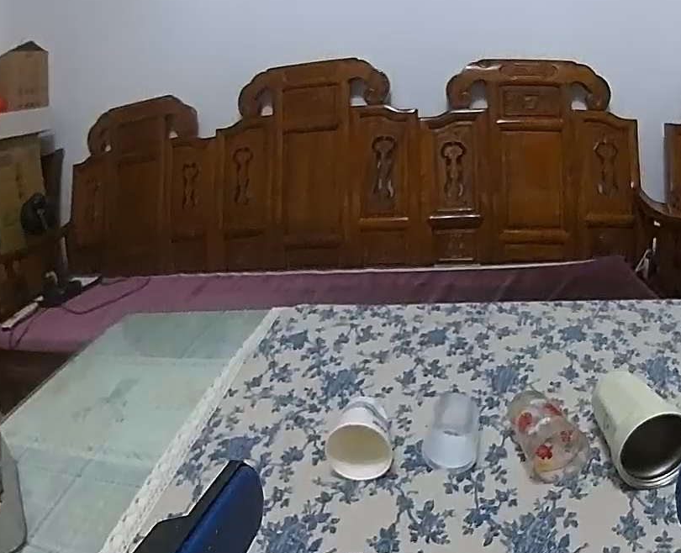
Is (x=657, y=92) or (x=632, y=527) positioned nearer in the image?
(x=632, y=527)

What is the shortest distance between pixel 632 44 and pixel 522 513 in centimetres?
159.1

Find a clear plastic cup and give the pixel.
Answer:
[451,430]

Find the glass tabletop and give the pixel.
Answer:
(135, 384)

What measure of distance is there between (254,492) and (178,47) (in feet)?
6.570

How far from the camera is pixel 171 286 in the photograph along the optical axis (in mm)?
1685

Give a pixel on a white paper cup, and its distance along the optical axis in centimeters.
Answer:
(361,439), 52.6 centimeters

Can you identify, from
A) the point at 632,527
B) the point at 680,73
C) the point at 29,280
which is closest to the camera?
the point at 632,527

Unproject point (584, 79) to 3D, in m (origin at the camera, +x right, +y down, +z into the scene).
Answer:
(0.748, -0.657, 1.444)

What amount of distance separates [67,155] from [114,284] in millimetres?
714

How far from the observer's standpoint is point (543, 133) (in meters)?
1.509

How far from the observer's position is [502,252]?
1566mm

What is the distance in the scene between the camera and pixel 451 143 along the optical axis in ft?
5.213

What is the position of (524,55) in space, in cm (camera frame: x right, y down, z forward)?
(55.9, -73.8, 150.2)

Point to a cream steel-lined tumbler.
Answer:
(641,428)

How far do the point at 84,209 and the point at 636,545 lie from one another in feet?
7.081

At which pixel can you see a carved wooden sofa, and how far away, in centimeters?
(355, 191), 167.8 centimeters

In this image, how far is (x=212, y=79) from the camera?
1.780 meters

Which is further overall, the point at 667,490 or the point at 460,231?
the point at 460,231

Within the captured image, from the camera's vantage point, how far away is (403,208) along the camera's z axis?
1.642 metres

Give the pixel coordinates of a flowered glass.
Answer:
(546,434)

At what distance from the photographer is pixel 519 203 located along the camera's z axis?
5.078 feet

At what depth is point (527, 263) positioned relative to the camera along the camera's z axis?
1.536 metres
